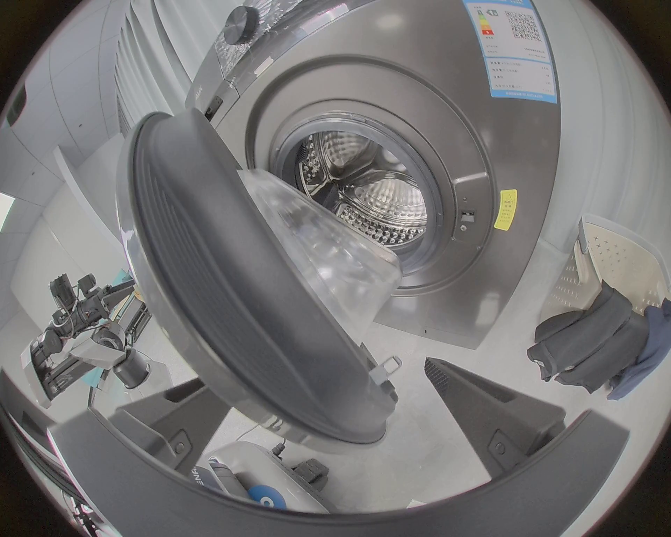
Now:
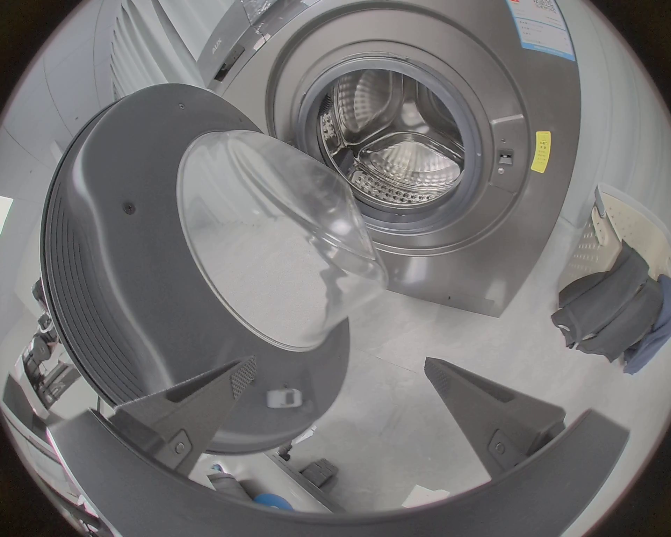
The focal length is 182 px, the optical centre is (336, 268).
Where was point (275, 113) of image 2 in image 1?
[256, 163]
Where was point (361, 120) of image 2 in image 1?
[345, 157]
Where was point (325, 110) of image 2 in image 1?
[302, 157]
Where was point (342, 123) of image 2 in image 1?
[327, 159]
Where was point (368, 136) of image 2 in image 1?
[352, 171]
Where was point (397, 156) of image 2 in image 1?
[380, 190]
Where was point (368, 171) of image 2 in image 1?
[353, 204]
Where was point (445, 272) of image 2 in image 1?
[419, 309]
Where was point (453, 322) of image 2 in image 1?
[431, 352]
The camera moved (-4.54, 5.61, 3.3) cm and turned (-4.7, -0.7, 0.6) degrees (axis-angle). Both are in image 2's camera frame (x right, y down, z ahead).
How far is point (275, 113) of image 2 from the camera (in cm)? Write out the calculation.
In image 1: (256, 163)
Lens distortion: too large to triangulate
Estimated depth ≈ 26.8 cm
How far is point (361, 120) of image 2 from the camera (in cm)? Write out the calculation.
In image 1: (345, 157)
Lens distortion: too large to triangulate
Estimated depth ≈ 46.9 cm
